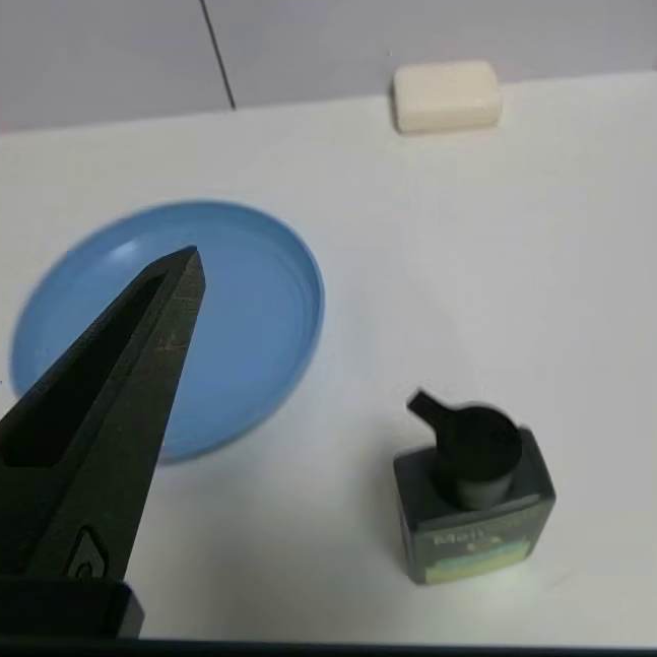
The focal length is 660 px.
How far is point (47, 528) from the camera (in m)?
0.07
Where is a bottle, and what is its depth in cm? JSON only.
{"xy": [475, 487], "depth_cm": 23.8}
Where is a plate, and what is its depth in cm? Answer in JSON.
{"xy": [263, 300], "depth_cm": 45.1}
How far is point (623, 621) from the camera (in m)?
0.33
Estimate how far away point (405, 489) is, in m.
0.27
